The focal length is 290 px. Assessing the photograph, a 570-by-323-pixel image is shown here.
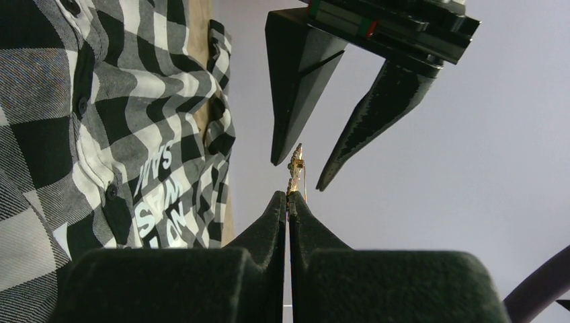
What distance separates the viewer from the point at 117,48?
0.822ft

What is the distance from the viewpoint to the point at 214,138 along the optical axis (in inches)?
21.34

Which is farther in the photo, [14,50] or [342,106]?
[342,106]

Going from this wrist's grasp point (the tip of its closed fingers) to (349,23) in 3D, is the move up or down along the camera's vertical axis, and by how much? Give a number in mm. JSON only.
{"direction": "up", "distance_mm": 77}

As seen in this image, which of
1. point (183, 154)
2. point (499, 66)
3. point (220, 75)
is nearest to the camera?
point (183, 154)

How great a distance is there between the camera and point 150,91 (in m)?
0.29

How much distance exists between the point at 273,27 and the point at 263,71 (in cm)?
55.2

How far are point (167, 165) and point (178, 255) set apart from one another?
36.0cm

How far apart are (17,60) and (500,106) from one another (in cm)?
81.9

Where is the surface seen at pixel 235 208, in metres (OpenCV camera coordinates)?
(-0.144, 0.110, 0.767)

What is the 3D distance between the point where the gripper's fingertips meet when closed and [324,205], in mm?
634

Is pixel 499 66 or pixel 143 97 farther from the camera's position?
pixel 499 66

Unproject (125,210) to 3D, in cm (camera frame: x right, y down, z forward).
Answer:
(-14.6, 3.9, 25.6)

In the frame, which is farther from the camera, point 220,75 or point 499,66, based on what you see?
point 499,66

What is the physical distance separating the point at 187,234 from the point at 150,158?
0.15 m

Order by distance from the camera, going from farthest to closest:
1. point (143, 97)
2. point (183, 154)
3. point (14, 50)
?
point (183, 154)
point (143, 97)
point (14, 50)

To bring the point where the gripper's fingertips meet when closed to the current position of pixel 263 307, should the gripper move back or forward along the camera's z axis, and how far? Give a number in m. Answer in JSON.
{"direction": "back", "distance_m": 0.093}

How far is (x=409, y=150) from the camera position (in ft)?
2.35

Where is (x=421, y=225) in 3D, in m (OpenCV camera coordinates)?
(0.353, 0.160, 0.782)

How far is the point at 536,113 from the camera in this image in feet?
2.19

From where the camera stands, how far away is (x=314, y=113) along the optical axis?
69.9cm

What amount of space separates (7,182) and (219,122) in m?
0.42

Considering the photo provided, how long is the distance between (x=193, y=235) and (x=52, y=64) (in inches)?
11.62

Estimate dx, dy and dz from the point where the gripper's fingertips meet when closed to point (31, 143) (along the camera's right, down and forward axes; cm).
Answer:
(-14.5, -2.8, 1.4)

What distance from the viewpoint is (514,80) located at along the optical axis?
2.126ft

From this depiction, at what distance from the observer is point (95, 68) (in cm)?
22.5

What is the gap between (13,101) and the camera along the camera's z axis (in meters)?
0.16
